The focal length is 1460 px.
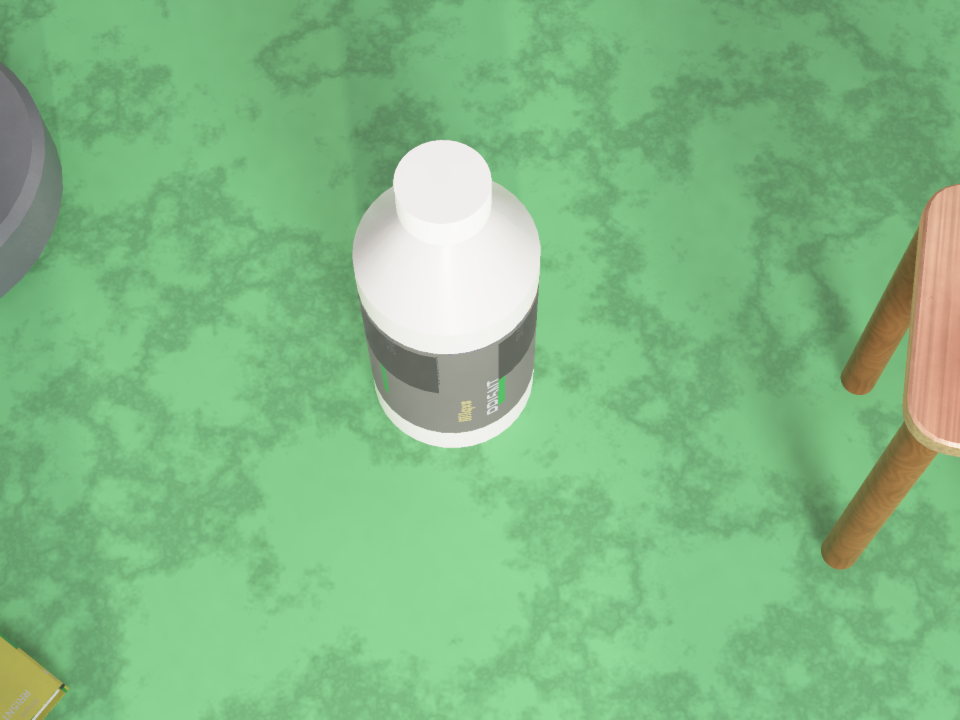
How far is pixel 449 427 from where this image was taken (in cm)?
54.6

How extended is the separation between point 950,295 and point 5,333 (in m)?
0.362

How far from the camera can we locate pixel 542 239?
60.3 centimetres

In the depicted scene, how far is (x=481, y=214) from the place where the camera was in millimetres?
448

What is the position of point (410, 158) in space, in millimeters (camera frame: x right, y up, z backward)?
(-21, 62, -452)

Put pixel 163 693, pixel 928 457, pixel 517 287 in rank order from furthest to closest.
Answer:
pixel 163 693
pixel 517 287
pixel 928 457

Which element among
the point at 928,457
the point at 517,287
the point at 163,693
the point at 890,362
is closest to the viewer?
the point at 928,457

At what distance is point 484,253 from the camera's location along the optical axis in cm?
46.4

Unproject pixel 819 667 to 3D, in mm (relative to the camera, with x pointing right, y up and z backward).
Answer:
(122, -111, -528)

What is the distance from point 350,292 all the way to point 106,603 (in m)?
0.154

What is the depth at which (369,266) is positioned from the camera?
47.7 centimetres

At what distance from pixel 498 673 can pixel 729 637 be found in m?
0.085

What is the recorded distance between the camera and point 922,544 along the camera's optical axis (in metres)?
0.547

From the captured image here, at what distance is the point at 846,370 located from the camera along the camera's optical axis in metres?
0.566

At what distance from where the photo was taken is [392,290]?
472 mm

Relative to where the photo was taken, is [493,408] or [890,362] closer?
[493,408]

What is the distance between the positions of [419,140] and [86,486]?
199 mm

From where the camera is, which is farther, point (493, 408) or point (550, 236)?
point (550, 236)

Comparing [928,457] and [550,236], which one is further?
[550,236]

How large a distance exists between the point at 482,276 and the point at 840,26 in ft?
0.883

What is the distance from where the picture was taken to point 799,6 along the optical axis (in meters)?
0.652

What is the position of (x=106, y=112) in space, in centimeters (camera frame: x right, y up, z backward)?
(-16.1, 10.7, -63.1)

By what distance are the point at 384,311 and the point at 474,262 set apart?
3.6cm
